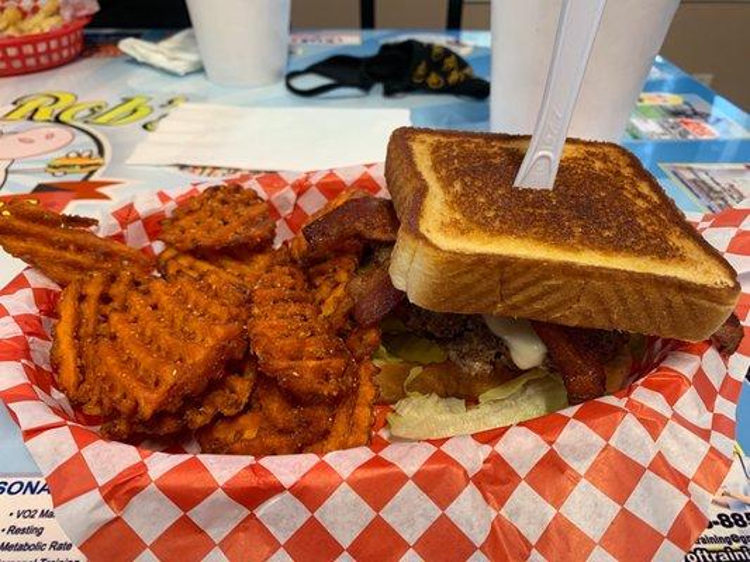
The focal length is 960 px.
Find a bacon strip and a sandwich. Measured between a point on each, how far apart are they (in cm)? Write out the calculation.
Bacon strip: at (351, 226), depth ≈ 34.6 cm
Sandwich: at (517, 280), depth ≈ 30.4 cm
Offset in the image plane ≈ 5.7 cm
Depth offset = 34.6 - 30.4 = 4.2 cm
Straight-line distance = √(offset in the image plane² + depth offset²) = √(5.7² + 4.2²) = 7.1 cm
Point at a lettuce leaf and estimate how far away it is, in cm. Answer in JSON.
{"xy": [481, 415], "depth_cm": 33.1}
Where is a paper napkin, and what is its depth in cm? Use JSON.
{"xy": [269, 138], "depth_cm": 53.3}
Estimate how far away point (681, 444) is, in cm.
29.0
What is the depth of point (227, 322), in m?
0.31
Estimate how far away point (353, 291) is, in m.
0.33
